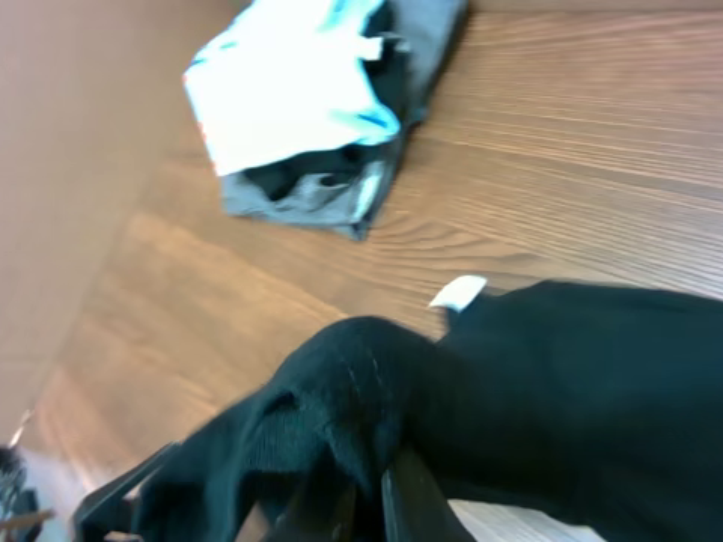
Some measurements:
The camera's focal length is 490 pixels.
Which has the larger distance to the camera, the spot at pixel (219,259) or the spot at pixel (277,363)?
the spot at pixel (219,259)
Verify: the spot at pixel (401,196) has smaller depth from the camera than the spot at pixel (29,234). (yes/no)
yes
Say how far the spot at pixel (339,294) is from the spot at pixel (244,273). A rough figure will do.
6 inches
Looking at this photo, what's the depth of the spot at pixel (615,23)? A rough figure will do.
18 inches
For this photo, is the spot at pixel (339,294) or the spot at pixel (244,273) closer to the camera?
the spot at pixel (339,294)
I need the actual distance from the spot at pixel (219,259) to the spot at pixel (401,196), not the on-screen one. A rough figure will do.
11 inches
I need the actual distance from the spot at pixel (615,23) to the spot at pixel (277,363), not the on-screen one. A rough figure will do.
19 inches
